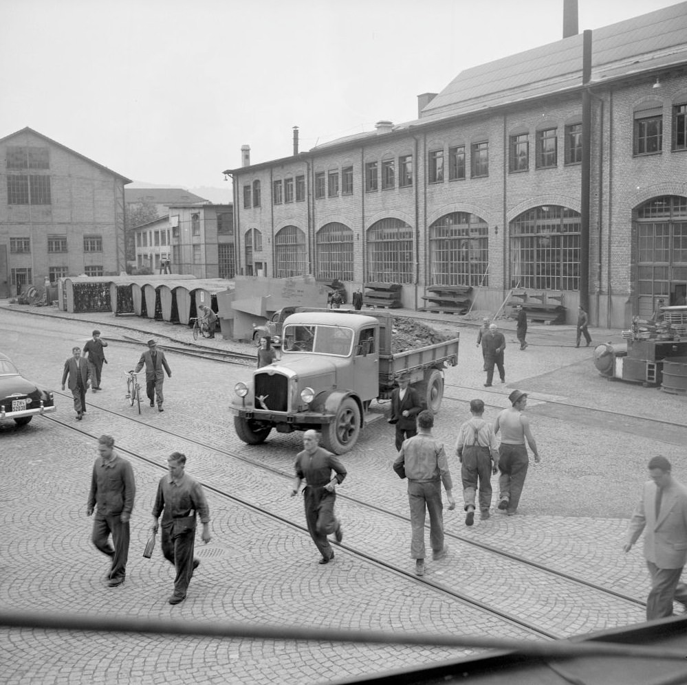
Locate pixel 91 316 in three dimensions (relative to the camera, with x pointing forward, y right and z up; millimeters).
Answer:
(42094, -13349, 1382)

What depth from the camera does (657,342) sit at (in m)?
19.9

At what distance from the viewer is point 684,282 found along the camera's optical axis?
1204 inches

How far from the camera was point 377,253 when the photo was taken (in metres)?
45.4

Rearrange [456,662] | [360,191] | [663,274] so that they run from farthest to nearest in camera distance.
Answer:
[360,191] > [663,274] > [456,662]

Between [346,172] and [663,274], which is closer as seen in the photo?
[663,274]

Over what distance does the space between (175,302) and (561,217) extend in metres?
17.6

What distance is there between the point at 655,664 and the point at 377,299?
40.8 metres

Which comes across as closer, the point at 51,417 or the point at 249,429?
the point at 249,429

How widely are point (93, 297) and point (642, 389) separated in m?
32.8

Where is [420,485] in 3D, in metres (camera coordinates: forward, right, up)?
(8.66, 0.84, -1.56)

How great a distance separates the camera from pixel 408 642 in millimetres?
2652

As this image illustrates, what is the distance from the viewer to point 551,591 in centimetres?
782

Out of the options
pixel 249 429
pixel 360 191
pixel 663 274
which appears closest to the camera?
pixel 249 429

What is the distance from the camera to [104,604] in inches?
304

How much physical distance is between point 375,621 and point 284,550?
7.02ft

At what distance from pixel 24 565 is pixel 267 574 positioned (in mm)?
2707

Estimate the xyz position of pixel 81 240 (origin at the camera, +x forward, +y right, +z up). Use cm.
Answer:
(6228, -2050, 802)

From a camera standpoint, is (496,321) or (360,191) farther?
(360,191)

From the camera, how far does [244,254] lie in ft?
190

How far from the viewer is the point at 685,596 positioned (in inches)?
263

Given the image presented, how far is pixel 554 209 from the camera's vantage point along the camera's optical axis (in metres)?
34.9

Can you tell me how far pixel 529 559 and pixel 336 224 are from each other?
40.7 m
